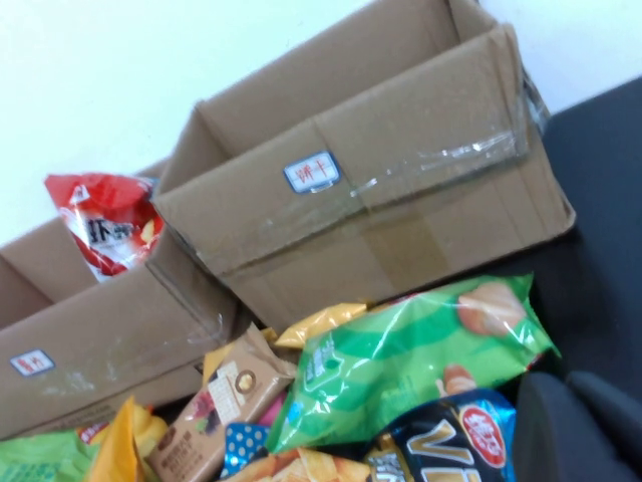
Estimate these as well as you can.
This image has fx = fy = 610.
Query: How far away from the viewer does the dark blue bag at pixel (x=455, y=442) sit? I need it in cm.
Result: The camera is separated from the dark blue bag at pixel (x=455, y=442) by 34.1 centimetres.
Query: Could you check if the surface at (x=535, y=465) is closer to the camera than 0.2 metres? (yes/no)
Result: yes
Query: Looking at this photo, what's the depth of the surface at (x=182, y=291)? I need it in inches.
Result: Relative to the camera, the surface at (x=182, y=291) sits at a depth of 19.9 inches.
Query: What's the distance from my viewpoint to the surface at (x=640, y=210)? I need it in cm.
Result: The range from the camera to the surface at (x=640, y=210) is 44.3 centimetres.
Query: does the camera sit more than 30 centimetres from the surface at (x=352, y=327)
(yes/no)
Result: yes
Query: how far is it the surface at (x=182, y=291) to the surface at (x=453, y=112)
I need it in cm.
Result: Measured point to point, the surface at (x=182, y=291) and the surface at (x=453, y=112) are 25.9 centimetres apart.
